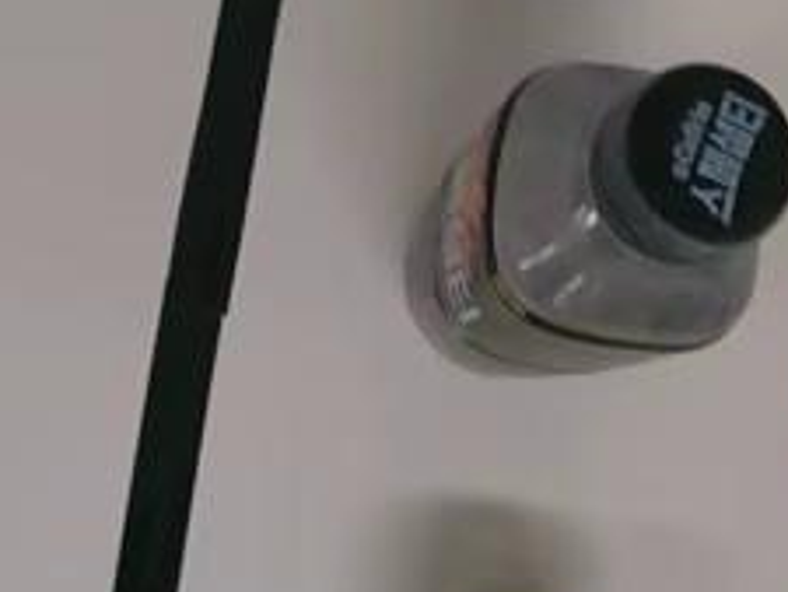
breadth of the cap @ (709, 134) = 3.7 cm.
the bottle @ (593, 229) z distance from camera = 29.9 cm.
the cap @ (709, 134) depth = 28.0 cm.
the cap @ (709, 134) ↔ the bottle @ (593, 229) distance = 3.5 cm.
